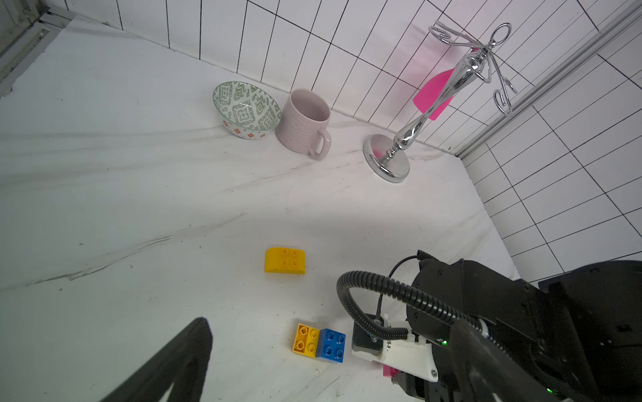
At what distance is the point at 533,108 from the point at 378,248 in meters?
0.732

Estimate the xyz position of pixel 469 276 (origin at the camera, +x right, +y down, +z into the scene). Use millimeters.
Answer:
(99, 50, 163)

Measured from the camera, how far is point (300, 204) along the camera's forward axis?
421 mm

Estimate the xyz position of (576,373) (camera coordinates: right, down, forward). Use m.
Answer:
(0.153, 0.101, 0.141)

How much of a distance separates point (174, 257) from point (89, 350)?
0.103 metres

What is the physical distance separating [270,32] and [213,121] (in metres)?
0.227

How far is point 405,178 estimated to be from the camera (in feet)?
2.054

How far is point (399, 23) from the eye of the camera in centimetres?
51.0

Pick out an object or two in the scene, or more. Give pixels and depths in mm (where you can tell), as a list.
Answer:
- long yellow brick (285, 261): 337 mm
- inverted pink goblet (433, 97)
- white marble-veined table (139, 208): 293 mm

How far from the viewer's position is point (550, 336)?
5.93 inches

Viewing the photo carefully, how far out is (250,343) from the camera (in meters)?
0.283

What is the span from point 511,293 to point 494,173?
0.812m

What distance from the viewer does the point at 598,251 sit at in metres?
0.584

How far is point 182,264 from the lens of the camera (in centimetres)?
28.7

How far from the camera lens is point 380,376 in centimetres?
34.2

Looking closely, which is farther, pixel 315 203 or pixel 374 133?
pixel 374 133

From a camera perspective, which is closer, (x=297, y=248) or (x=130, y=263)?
(x=130, y=263)

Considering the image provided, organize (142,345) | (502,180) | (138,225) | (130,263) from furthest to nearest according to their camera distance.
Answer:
(502,180) → (138,225) → (130,263) → (142,345)
